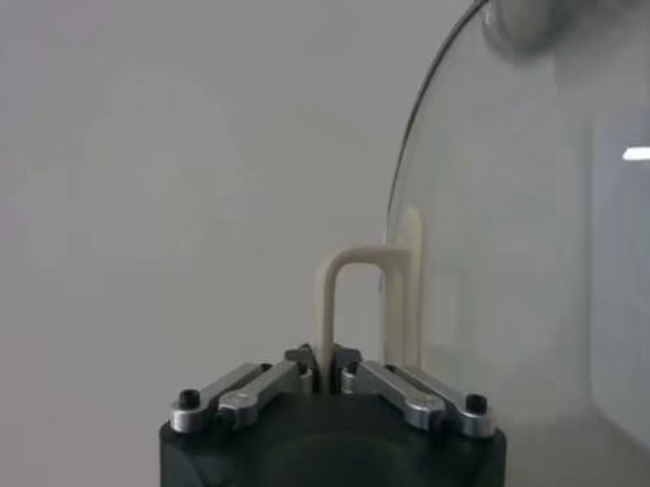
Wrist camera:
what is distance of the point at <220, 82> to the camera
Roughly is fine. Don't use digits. Five hundred eighty-three millimetres.
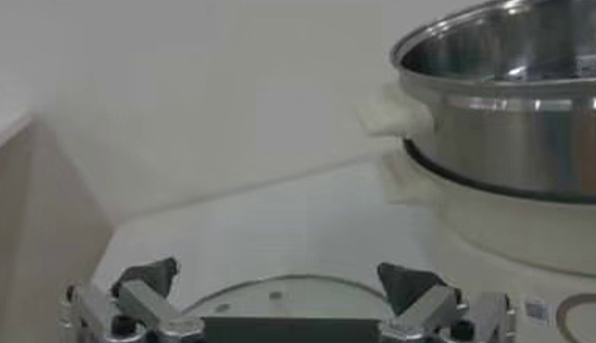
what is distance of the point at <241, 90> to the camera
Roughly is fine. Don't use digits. Seven hundred thirty-seven millimetres.
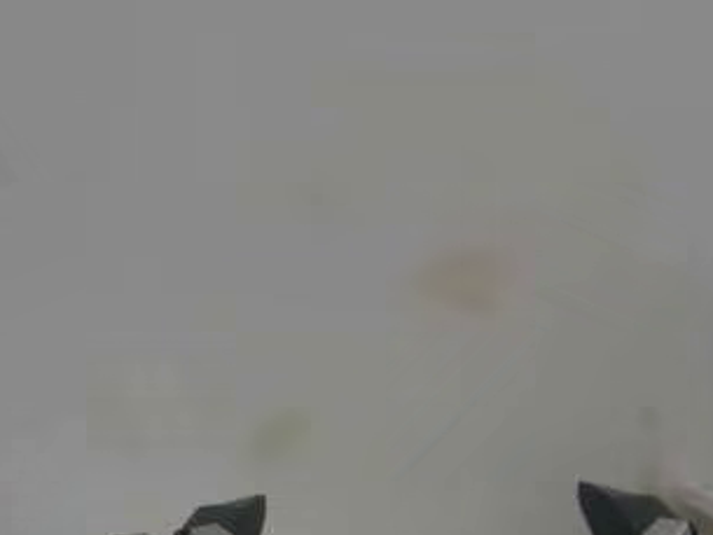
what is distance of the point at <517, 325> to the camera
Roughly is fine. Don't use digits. Seven hundred thirty-five millimetres.
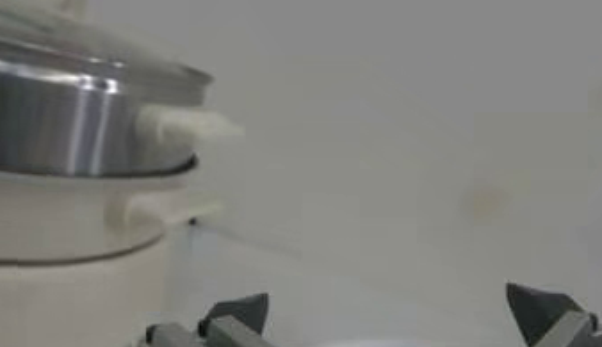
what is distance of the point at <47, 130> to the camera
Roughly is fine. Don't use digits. Three hundred sixty millimetres.
